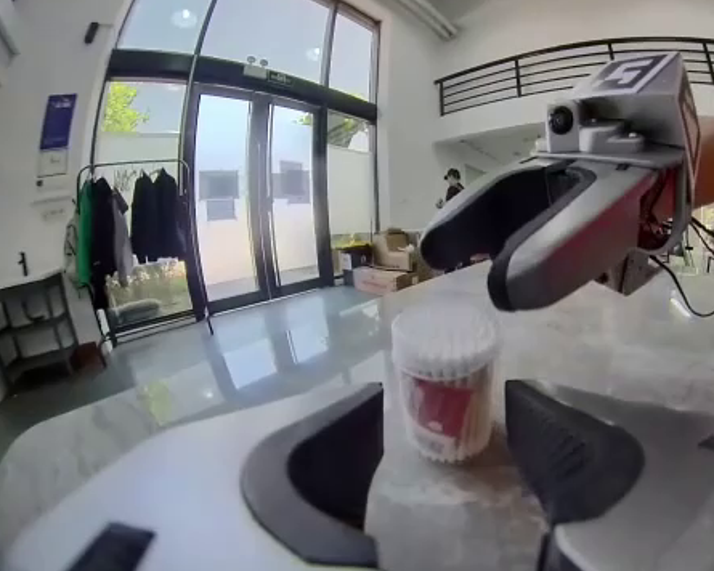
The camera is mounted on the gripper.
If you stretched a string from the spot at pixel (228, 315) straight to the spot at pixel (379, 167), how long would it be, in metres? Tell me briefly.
Best guess: 2.51 metres.
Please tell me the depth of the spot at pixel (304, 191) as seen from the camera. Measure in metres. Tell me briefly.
About 2.69 metres.
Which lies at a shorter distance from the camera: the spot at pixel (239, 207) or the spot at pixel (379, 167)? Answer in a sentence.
That would be the spot at pixel (239, 207).
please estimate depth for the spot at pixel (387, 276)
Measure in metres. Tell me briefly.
2.49 metres or so.
